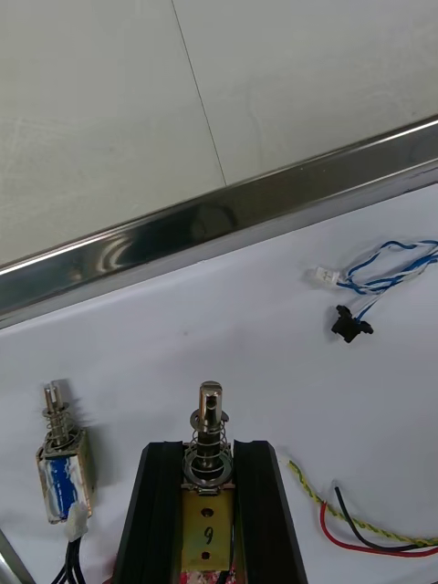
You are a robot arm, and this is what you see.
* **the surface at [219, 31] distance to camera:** 11.1 centimeters
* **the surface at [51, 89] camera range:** 10.9 centimeters
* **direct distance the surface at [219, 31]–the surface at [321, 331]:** 11.1 centimeters
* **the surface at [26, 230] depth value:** 11.9 centimeters
